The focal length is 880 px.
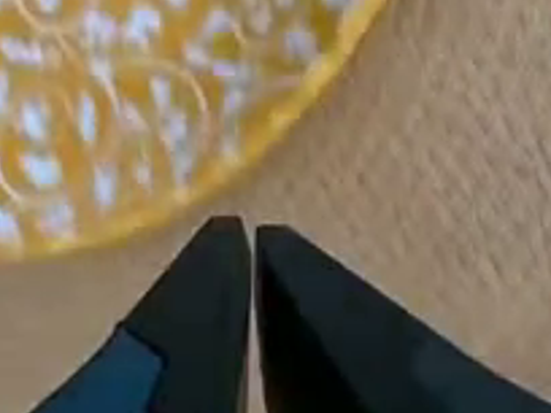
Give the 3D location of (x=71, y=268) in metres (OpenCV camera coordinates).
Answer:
(-0.049, 0.015, 0.208)

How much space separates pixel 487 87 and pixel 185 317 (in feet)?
0.35

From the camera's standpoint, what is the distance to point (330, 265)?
9.4cm

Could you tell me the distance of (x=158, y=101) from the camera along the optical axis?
179 millimetres

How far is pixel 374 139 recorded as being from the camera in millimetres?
176

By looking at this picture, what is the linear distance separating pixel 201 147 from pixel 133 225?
21 mm

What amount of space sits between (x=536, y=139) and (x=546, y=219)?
0.050ft

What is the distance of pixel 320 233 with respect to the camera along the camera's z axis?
0.607 feet

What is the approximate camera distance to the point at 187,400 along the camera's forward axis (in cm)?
6.4

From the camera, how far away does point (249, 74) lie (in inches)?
6.61

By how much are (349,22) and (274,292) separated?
0.253 feet

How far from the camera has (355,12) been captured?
6.01 inches

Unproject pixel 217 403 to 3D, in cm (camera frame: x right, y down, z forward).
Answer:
(-0.4, 1.4, 6.4)

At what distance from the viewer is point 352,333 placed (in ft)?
0.26

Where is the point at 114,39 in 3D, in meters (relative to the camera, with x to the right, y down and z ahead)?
(-0.035, -0.036, 0.185)

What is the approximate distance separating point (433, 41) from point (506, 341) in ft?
0.19

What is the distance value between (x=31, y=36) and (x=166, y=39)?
0.116 feet

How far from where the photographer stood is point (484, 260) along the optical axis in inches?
6.87
